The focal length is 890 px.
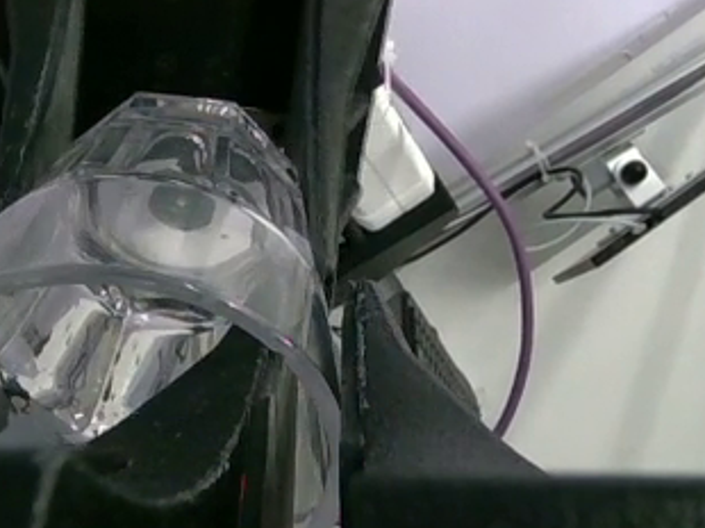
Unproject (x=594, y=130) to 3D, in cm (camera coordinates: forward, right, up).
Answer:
(84.6, 23.3, 12.9)

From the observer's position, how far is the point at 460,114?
83.1 centimetres

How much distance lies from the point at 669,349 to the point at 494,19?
53.9 centimetres

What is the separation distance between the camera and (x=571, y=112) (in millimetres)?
862

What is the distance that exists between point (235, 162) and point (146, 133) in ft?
0.05

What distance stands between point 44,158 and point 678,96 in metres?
0.78

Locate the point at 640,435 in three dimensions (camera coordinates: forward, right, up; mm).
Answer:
(1186, 379, -224)

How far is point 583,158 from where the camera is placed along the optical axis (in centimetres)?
85.5

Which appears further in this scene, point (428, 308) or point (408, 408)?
point (428, 308)

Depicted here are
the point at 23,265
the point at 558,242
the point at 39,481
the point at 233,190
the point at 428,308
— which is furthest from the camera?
the point at 428,308

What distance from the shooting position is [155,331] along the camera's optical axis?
15.0 centimetres

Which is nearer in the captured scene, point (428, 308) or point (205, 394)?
point (205, 394)

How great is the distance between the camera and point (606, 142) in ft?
2.79

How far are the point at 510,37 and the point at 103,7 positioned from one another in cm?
65.0

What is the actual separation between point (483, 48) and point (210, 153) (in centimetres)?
69.3

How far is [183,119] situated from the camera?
160 mm

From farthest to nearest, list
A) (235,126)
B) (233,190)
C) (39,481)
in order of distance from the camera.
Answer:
1. (235,126)
2. (233,190)
3. (39,481)

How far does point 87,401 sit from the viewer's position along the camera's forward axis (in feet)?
0.49

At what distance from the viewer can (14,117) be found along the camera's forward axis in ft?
0.53

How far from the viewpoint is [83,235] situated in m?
0.12

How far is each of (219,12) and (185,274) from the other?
112 millimetres

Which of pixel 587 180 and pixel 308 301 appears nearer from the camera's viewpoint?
pixel 308 301

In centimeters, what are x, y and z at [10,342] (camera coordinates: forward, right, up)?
(14.5, -5.5, -1.2)
